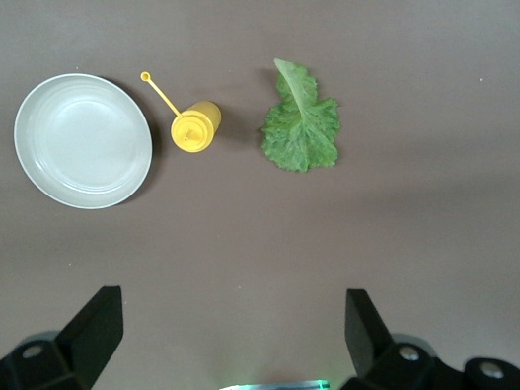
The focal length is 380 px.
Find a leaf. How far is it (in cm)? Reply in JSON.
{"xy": [301, 127], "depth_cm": 54.2}
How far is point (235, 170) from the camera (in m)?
0.58
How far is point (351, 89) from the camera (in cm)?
55.3
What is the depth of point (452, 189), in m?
0.59
